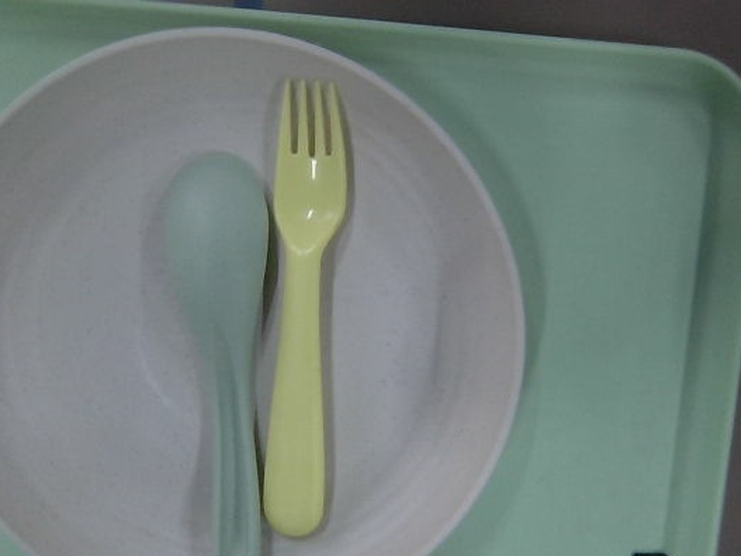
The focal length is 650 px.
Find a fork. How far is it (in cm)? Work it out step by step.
Location: (311, 161)
Edge pixels: (291, 535), (316, 82)
Size in pixels = sqrt((316 - 291)^2 + (535 - 82)^2) = 454 px
Physical size ≈ 16.1 cm
Distance = focal length * physical size / size in pixels = 650 * 16.1 / 454 = 23.1 cm
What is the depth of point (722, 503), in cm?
24.5
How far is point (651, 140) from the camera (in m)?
0.24
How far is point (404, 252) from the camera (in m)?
0.24
